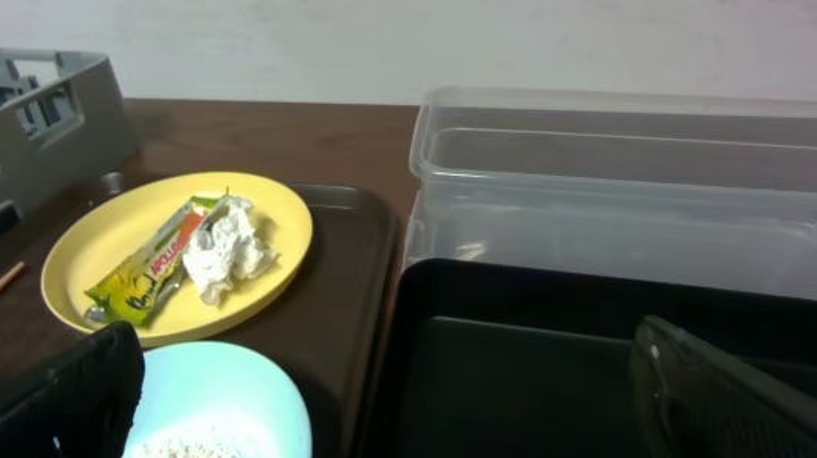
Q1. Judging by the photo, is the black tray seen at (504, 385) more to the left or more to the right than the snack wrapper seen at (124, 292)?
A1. Right.

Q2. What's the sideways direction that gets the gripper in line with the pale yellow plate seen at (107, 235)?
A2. Left.

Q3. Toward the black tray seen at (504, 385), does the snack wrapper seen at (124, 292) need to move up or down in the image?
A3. Down.

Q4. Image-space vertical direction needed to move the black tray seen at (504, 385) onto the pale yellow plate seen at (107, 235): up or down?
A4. Up.

